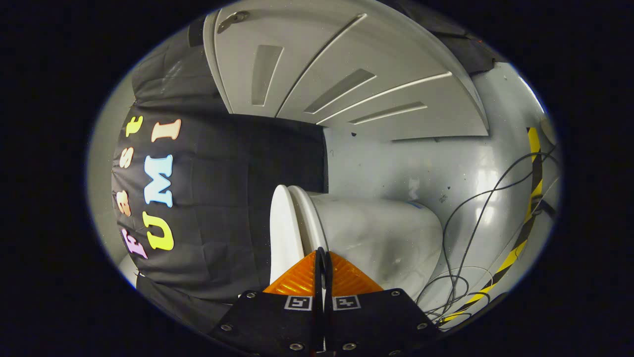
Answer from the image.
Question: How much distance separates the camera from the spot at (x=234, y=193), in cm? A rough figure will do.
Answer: Close to 89 cm.

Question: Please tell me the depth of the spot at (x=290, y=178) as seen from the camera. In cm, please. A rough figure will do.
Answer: It's roughly 106 cm from the lens.

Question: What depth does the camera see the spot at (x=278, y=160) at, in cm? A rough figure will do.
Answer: I'd say 103 cm.

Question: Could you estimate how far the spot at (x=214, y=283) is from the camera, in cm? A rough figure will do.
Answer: 75 cm from the camera.

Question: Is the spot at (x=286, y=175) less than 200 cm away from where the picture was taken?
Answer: Yes.

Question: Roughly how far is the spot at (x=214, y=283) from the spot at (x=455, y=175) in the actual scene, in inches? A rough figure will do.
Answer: Best guess: 58 in.

